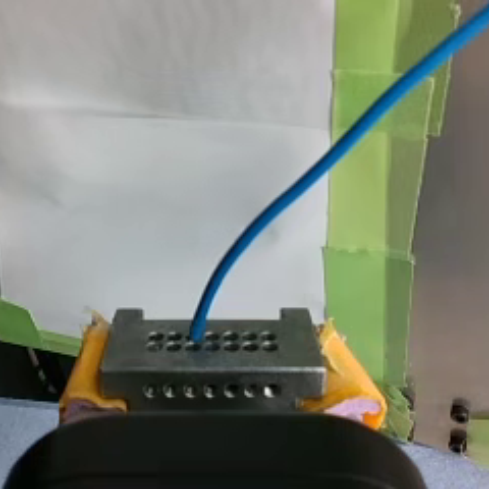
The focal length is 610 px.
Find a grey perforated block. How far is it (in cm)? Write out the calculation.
Position in the image: (214, 353)
Endpoints: (102, 359), (320, 359)
Apparent size = 320 - 102 = 218 px
Real size ≈ 3.9 cm
Depth = focal length * real size / apparent size = 610 * 3.9 / 218 = 10.9 cm
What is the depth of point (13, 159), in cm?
39.1
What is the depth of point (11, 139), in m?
0.380
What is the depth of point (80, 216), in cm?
38.9
